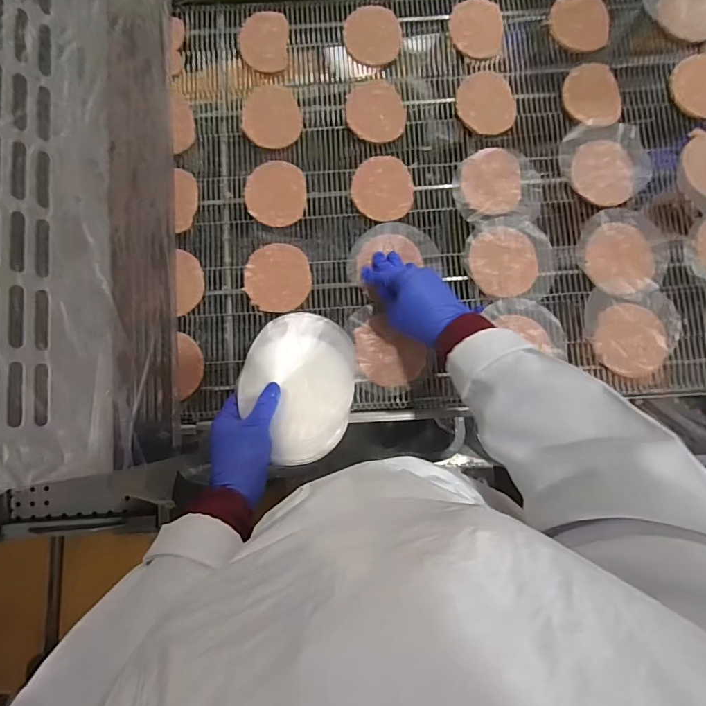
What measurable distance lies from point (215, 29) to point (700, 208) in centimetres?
72.1

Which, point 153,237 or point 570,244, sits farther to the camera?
point 570,244

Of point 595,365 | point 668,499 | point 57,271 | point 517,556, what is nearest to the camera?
point 517,556

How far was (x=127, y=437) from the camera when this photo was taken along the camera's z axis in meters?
0.41

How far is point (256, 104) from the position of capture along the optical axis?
0.64 meters

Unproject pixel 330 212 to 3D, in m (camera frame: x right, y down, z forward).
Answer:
(-0.032, -0.194, 0.622)

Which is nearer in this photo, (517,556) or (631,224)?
(517,556)

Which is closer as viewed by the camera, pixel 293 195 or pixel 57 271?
pixel 57 271

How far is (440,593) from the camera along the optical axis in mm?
176

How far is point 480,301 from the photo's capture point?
59.6cm

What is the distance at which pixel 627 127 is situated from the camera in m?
0.64

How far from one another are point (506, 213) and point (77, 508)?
94.0cm

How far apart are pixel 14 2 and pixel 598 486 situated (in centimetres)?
59.7

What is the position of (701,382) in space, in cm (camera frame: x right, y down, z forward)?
(44.0, 3.8, 58.7)

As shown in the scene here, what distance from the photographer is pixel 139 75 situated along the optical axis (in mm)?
499

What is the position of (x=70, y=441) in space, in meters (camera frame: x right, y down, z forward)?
(-0.232, 0.073, 0.362)

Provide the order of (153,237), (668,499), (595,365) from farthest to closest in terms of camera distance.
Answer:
(595,365), (153,237), (668,499)

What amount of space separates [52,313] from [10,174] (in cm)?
11.3

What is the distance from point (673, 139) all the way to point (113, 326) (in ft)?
2.46

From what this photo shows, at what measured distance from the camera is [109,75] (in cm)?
44.0

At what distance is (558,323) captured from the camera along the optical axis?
599 millimetres

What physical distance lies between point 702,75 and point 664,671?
0.78 meters

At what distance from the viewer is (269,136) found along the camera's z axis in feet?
2.07
